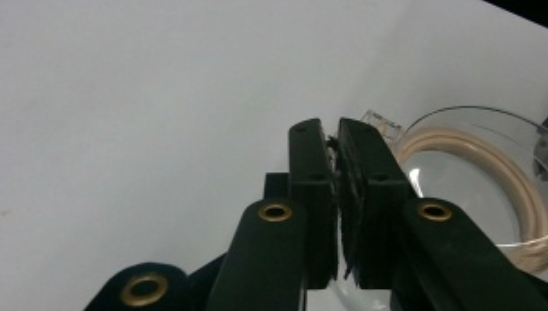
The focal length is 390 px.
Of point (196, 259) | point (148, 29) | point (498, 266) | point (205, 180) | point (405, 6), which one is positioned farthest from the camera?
point (405, 6)

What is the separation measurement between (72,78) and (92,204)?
109 mm

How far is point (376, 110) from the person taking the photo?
12.75 inches

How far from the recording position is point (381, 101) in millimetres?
331

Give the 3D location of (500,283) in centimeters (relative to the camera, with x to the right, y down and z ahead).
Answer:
(3.4, 1.9, 5.6)

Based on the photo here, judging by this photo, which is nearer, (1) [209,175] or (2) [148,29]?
(1) [209,175]

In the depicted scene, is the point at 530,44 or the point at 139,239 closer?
the point at 139,239

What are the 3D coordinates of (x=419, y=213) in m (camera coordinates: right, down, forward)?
(0.028, 0.011, 0.074)

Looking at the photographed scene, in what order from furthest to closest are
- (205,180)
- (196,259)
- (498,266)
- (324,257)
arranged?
(205,180) > (196,259) > (324,257) > (498,266)

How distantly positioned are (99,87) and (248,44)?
127 millimetres

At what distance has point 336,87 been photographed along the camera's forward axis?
0.33 meters

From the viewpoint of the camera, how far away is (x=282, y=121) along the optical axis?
30.2 centimetres

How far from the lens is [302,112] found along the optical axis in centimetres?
31.0

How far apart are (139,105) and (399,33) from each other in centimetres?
26.4

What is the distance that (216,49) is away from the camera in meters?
0.34

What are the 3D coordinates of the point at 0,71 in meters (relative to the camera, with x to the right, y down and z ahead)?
(-0.194, -0.060, 0.291)

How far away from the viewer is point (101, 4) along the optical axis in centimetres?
35.0

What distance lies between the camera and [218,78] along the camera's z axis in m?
0.32

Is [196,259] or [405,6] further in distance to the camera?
[405,6]

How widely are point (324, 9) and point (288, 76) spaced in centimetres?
11.2

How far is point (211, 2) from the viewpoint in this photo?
0.38 metres

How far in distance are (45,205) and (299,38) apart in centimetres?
24.4

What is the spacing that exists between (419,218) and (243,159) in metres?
0.21
